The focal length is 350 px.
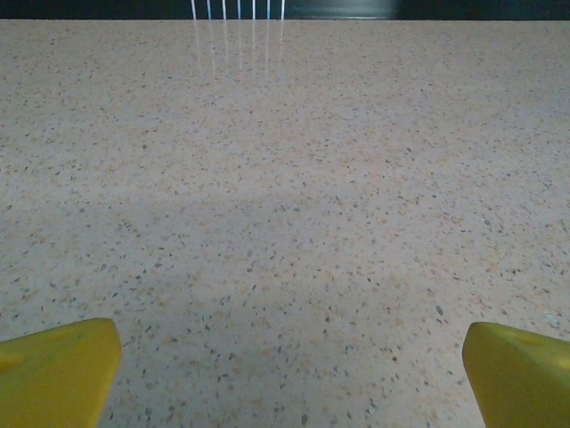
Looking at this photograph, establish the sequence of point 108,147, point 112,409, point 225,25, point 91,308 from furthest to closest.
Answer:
point 225,25, point 108,147, point 91,308, point 112,409

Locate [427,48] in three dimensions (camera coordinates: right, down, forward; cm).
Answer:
(17.3, -20.0, 41.7)

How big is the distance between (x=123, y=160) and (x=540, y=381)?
0.265m

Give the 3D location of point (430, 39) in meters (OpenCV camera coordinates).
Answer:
(0.185, -0.220, 0.436)

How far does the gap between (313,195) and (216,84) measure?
16.6cm

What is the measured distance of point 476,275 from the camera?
0.210 metres

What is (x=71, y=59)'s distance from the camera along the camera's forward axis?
0.348m

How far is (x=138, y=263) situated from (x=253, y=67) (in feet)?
0.807

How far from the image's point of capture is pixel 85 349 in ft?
0.253

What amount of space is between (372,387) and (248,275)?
0.286 feet

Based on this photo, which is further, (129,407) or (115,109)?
(115,109)

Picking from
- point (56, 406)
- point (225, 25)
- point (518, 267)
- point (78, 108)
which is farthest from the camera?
point (225, 25)

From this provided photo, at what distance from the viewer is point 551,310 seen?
7.79 inches

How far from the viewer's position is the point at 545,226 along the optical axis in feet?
0.790

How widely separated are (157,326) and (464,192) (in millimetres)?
228

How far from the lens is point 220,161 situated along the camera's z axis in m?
0.262

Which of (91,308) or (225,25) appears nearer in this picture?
(91,308)

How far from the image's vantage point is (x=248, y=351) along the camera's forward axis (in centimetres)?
17.3

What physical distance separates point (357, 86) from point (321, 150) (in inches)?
4.39

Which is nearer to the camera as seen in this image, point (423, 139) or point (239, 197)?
point (239, 197)

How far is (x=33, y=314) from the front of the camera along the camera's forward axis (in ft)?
0.583

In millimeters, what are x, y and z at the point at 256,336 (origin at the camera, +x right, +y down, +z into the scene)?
(-15, 63, 178)

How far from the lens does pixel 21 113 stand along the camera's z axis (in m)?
0.285
